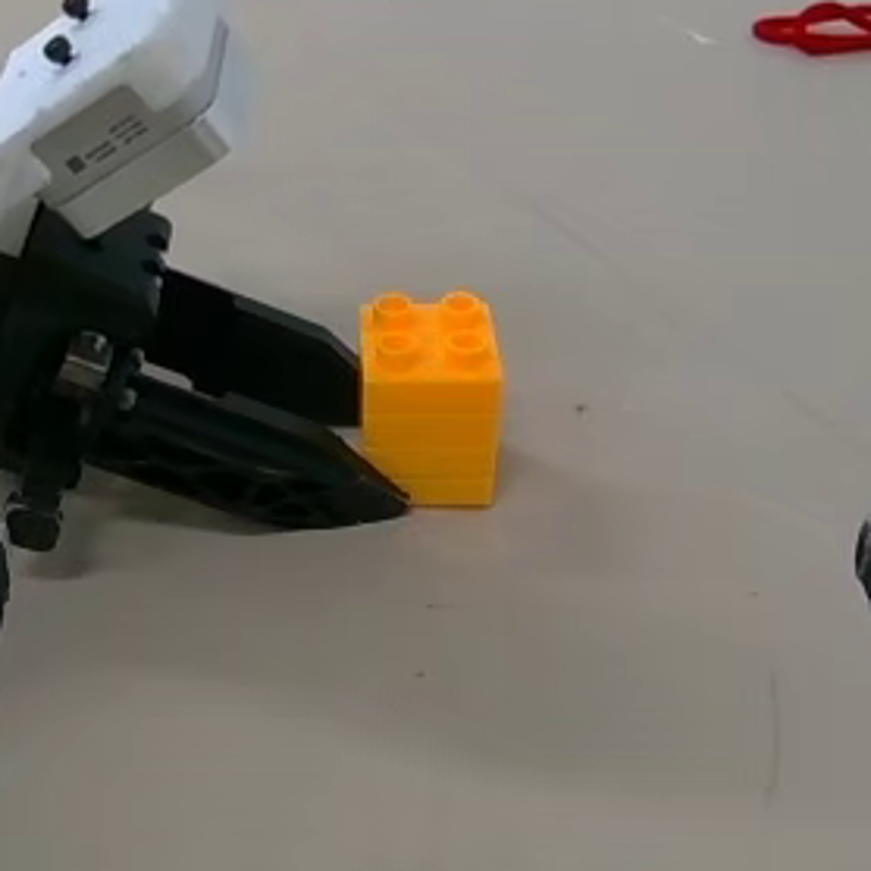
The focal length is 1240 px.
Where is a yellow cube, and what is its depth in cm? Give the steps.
Position in the image: (433, 399)
Endpoints: (432, 299), (432, 505)
Size in the image = 505 - 299 = 206 px
Actual size: about 5.0 cm
Distance = focal length * actual size / size in the image = 1240 * 5.0 / 206 = 30.1 cm
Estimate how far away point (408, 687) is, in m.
0.245
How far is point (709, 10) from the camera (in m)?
0.588
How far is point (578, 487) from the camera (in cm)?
29.7
